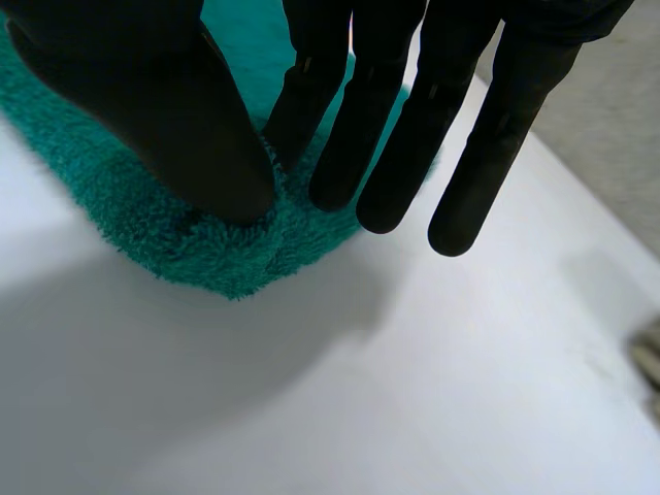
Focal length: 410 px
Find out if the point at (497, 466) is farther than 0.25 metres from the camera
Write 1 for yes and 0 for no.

0

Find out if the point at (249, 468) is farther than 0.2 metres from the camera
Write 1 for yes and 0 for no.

0

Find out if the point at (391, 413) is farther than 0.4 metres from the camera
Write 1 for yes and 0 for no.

0

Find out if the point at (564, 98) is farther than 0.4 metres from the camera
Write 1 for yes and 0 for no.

1

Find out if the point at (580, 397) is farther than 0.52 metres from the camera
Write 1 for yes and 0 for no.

0

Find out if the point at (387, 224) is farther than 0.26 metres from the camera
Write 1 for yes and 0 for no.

0

